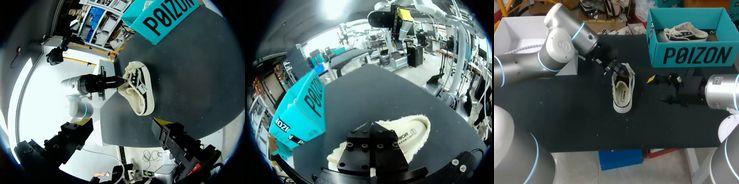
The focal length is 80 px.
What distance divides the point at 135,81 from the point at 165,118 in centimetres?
17.2

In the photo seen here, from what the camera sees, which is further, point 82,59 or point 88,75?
point 82,59

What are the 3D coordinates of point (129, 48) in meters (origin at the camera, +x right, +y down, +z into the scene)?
(0.045, -0.304, 0.520)

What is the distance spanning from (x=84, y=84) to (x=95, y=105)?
1.800 ft

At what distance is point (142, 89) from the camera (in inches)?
11.05

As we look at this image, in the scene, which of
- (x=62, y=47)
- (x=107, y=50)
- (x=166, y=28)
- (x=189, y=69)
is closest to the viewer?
(x=189, y=69)

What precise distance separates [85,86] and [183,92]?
31.7 cm

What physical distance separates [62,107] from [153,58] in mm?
1677

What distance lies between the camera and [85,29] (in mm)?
2192

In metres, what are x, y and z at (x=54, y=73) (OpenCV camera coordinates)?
(-1.646, -0.417, 1.389)

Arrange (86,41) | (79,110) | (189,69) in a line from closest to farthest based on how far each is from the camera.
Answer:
1. (189,69)
2. (79,110)
3. (86,41)

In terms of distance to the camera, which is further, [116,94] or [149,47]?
[116,94]

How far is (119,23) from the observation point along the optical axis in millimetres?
1917

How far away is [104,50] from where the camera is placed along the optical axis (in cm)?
232.1

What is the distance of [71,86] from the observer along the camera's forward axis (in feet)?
1.036

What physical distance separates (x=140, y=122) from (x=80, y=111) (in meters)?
0.297

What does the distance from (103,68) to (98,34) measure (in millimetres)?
2079

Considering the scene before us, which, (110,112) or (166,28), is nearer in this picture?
(166,28)

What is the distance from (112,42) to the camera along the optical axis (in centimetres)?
223.4

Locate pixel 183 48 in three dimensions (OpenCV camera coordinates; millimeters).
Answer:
(217, -153, 203)

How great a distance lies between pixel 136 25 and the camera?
22.8 centimetres

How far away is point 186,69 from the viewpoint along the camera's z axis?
0.648 feet

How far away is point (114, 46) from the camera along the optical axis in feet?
7.544
